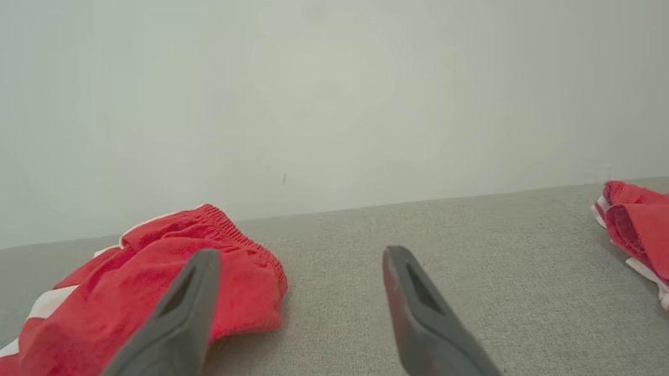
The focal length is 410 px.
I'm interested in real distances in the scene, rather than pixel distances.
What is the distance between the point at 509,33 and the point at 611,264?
1.102ft

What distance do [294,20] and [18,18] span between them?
0.422 meters

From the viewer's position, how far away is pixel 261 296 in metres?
0.262

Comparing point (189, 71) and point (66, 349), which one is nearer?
point (66, 349)

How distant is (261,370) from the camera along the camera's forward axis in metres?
0.256

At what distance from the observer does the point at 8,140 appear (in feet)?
2.257

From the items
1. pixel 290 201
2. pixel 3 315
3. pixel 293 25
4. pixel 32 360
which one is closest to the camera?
pixel 32 360

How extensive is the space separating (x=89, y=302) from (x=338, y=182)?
45.4 centimetres

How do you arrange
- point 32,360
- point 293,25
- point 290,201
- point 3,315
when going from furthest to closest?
point 290,201 → point 293,25 → point 3,315 → point 32,360

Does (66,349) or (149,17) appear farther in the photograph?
(149,17)

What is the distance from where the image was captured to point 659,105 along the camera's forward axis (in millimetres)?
544

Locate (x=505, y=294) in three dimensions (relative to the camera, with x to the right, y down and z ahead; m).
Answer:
(0.122, 0.076, 0.295)

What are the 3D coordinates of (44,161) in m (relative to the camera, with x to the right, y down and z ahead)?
(-0.509, -0.048, 0.696)

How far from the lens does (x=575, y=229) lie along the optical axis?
0.364 m

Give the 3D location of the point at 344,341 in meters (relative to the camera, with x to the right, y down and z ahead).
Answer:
(0.006, 0.103, 0.270)

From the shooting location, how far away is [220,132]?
637 millimetres

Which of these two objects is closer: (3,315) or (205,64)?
(3,315)

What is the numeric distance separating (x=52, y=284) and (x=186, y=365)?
0.388 m

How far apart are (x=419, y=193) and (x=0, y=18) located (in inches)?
27.17

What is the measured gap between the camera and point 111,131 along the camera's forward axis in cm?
65.7

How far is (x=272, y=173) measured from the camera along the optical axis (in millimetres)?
655

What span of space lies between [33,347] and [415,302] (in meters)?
0.224

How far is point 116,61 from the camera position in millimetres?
610
